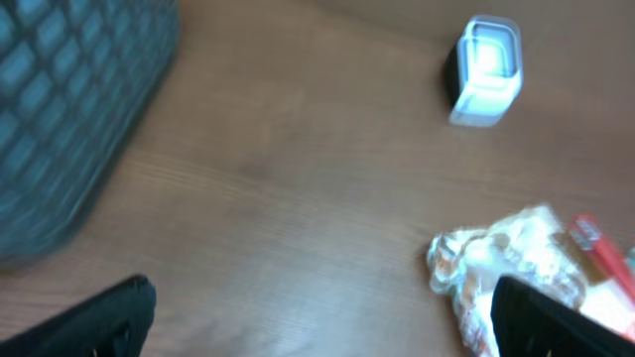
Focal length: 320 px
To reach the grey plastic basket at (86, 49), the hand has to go left.
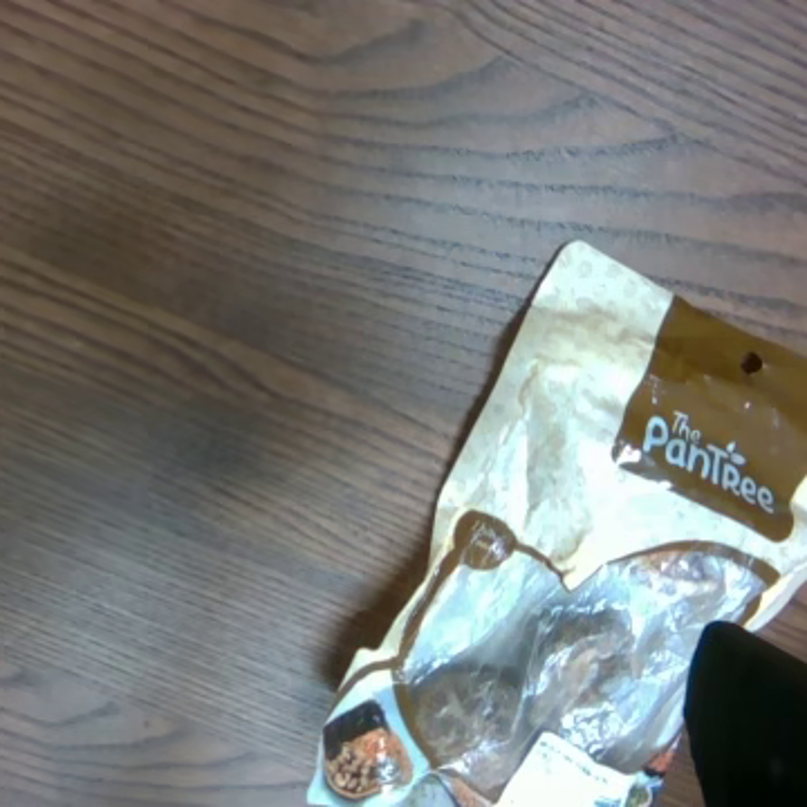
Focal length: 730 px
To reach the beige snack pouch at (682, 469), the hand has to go right.
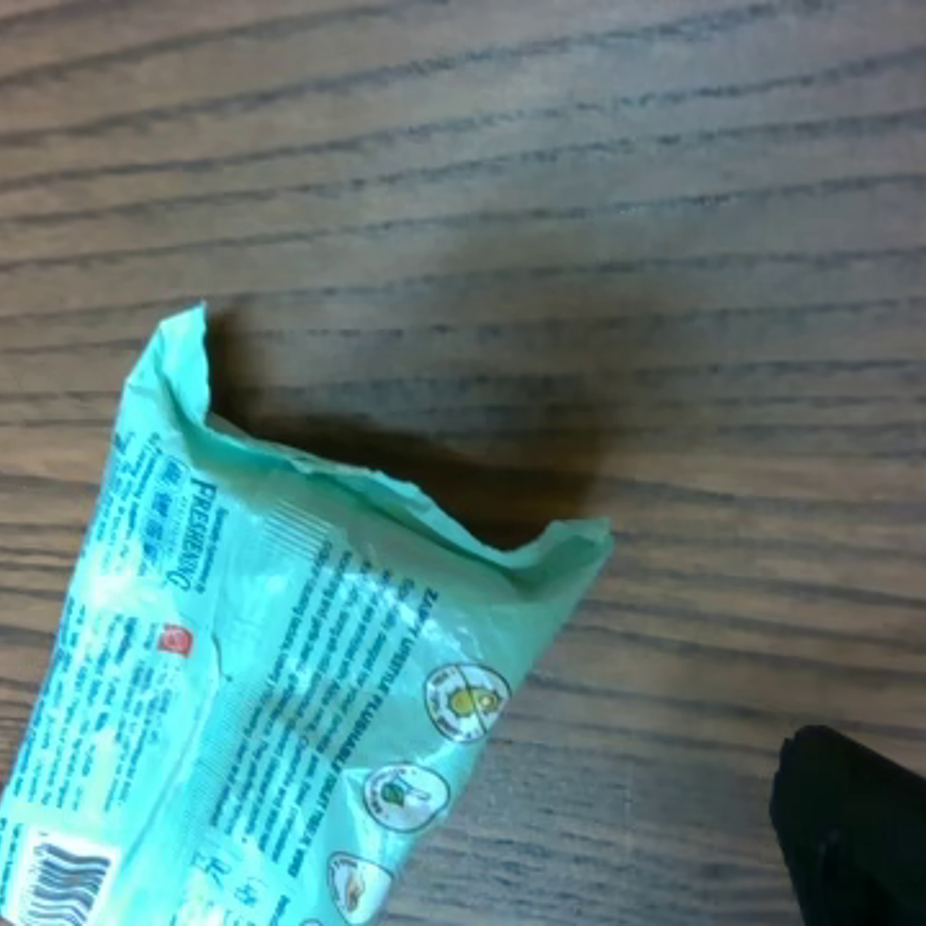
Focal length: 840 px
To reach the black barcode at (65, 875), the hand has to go left.
